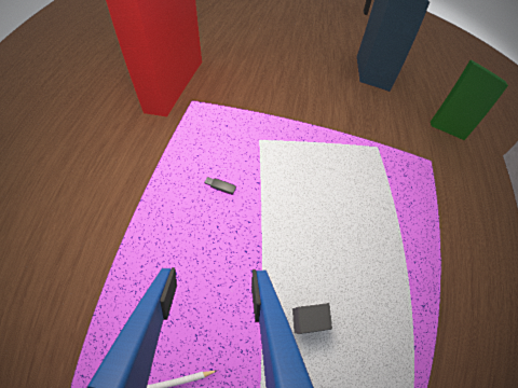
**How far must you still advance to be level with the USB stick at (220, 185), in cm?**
25 centimeters

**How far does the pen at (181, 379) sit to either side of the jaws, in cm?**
left by 5 centimeters

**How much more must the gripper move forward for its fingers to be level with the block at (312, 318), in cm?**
9 centimeters

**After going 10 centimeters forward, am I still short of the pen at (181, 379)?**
no

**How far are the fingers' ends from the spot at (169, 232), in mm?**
229 millimeters

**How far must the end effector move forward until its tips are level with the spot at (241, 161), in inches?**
11 inches

